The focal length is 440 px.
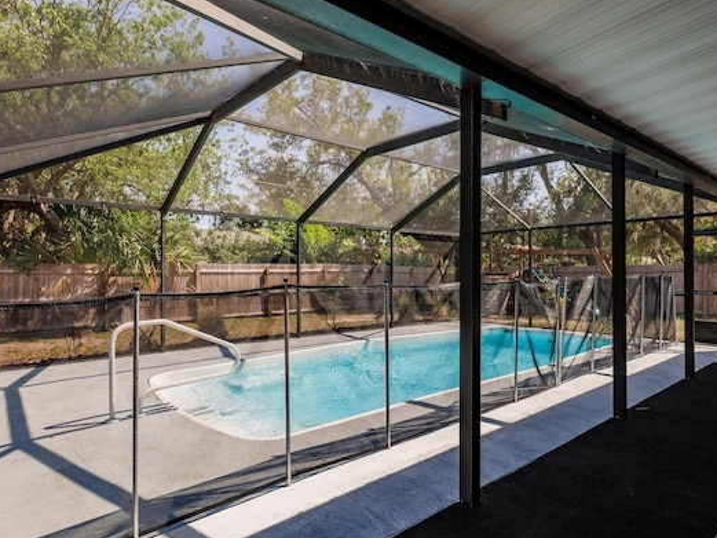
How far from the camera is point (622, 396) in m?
4.13

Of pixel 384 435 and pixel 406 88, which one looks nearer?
pixel 384 435

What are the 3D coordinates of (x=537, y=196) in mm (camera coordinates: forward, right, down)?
(9127, 3606, -1473)

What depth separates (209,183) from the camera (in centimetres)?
979

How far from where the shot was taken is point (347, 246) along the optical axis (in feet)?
41.3

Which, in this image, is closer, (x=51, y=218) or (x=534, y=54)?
(x=534, y=54)

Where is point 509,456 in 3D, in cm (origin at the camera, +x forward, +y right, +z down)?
(324, 109, 136)

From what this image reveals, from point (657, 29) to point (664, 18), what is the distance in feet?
0.29

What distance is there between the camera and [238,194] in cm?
827

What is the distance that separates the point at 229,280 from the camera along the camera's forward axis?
9.09m

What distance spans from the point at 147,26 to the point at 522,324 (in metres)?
4.71

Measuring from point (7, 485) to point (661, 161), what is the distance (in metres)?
5.72

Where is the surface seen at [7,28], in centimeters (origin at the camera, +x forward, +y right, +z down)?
(297, -244, -167)

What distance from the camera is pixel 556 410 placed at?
436cm

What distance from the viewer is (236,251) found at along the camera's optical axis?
11491 millimetres

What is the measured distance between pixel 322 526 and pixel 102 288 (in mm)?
6445

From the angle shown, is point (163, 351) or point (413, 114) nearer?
point (163, 351)

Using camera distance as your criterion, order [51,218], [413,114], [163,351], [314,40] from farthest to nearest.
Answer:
[51,218] > [413,114] > [163,351] > [314,40]

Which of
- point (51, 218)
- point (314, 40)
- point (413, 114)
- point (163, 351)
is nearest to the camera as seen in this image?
point (314, 40)

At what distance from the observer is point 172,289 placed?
8048 millimetres

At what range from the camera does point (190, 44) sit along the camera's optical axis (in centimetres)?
352

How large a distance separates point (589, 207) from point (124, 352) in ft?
28.0

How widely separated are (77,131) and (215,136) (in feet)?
17.6
